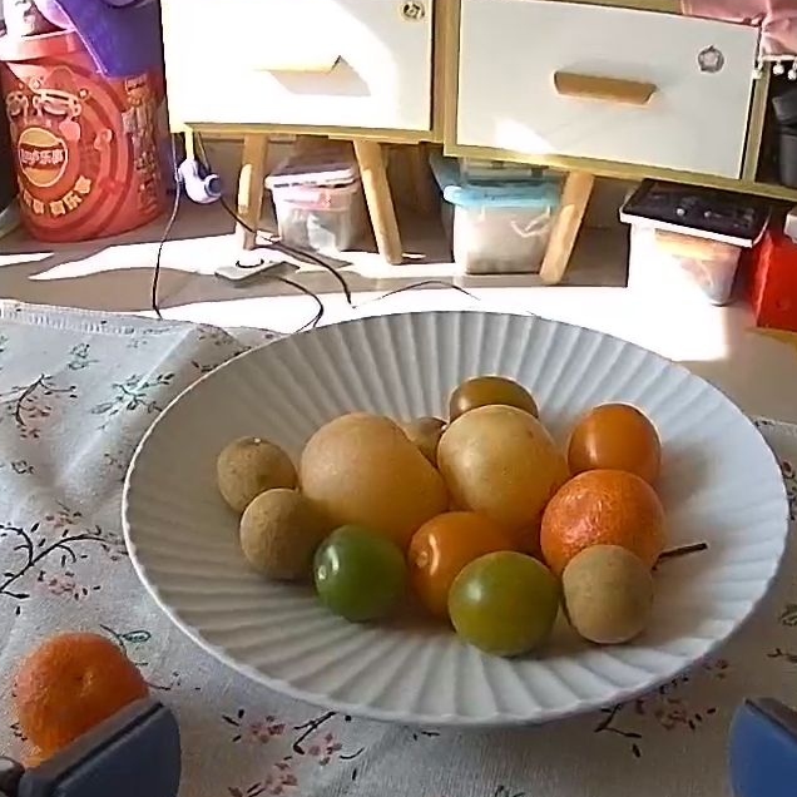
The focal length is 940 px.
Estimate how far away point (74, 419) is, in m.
0.366
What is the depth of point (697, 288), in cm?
117.6
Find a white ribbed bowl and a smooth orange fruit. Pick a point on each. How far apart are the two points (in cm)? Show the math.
White ribbed bowl: at (395, 364), depth ≈ 36.0 cm
Smooth orange fruit: at (603, 505), depth ≈ 26.0 cm
Gap across the image ≈ 8.4 cm
Depth gap = 36.0 − 26.0 = 10.0 cm
Straight-line distance = √(gap across the image² + depth gap²) = √(8.4² + 10.0²) = 13.1 cm
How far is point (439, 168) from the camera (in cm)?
122.1
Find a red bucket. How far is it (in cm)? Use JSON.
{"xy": [88, 132], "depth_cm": 124.2}
